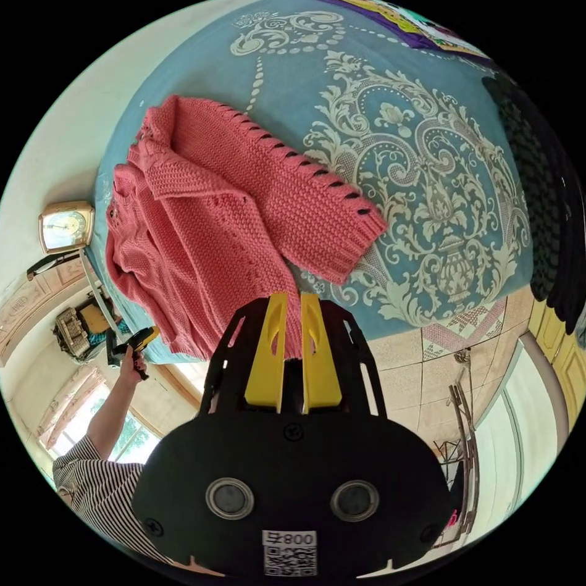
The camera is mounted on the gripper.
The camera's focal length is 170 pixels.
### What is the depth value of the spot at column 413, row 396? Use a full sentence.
The z-distance from the camera to the spot at column 413, row 396 is 0.982 metres.

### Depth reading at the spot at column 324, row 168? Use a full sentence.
The camera is separated from the spot at column 324, row 168 by 0.177 metres.

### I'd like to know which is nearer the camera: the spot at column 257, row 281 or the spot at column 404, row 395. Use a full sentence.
Checking the spot at column 257, row 281 against the spot at column 404, row 395, the one with less depth is the spot at column 257, row 281.

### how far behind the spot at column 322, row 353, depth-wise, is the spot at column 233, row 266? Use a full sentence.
Relative to the spot at column 322, row 353, the spot at column 233, row 266 is further back by 0.194 metres.

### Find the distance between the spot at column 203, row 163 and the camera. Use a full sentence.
In camera coordinates, the spot at column 203, row 163 has a depth of 0.205 metres.

